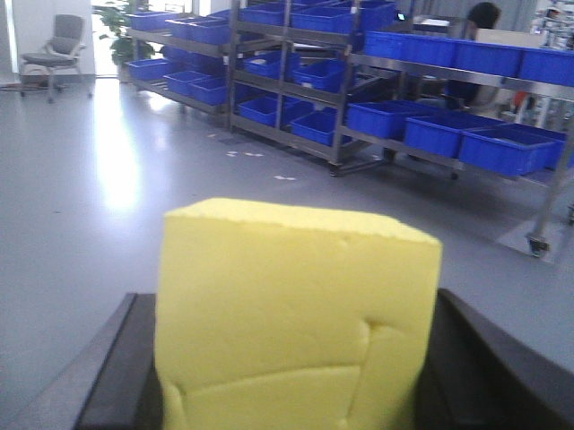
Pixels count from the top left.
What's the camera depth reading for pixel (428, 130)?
2.6 metres.
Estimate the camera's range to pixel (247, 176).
3.1 metres.
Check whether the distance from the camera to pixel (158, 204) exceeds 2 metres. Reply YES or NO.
YES.
